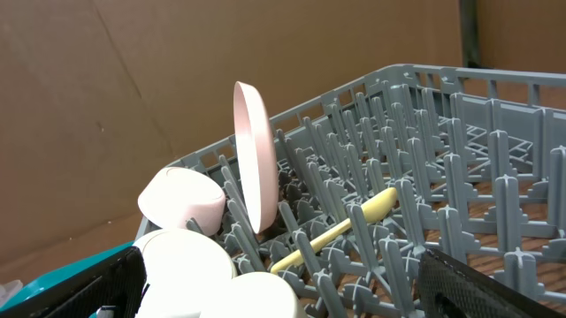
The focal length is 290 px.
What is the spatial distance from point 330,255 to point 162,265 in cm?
16.3

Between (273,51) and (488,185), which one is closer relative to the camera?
(488,185)

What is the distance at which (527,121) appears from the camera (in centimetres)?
34.0

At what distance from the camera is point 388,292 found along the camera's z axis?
25.5cm

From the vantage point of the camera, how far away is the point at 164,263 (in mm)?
246

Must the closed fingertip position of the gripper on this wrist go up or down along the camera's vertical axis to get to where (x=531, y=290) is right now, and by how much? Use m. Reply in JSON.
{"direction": "down", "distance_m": 0.059}

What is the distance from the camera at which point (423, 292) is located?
0.301 ft

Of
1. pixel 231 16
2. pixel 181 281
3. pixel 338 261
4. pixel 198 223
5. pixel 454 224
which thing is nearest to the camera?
pixel 454 224

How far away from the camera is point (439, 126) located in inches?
17.82

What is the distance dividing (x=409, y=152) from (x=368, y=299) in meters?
0.160

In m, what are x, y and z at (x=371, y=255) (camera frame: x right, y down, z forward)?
(0.088, 0.095, 0.276)

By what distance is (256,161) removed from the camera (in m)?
0.278

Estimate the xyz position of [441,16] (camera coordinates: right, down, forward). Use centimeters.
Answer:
(32.5, -28.6, 57.4)

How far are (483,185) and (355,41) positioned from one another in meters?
0.369

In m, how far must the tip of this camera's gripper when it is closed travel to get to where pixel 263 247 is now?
0.290

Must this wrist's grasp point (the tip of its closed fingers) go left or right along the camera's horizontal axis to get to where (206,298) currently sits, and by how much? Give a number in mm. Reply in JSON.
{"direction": "left", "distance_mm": 59}

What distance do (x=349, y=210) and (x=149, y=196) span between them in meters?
0.253

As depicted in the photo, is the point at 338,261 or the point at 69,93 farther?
the point at 69,93

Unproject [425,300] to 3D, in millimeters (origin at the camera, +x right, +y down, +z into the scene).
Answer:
(46, 45, 90)

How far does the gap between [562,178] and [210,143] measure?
1.768 feet

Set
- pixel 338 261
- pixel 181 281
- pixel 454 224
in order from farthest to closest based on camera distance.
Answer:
pixel 338 261 > pixel 181 281 > pixel 454 224

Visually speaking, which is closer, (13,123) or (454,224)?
(454,224)

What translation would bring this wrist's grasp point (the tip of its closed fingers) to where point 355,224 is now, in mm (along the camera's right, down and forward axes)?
(68, 26, 165)

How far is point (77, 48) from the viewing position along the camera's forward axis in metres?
0.504

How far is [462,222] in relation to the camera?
0.931 feet

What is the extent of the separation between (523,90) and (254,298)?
1.351 feet

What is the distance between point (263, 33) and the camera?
540 millimetres
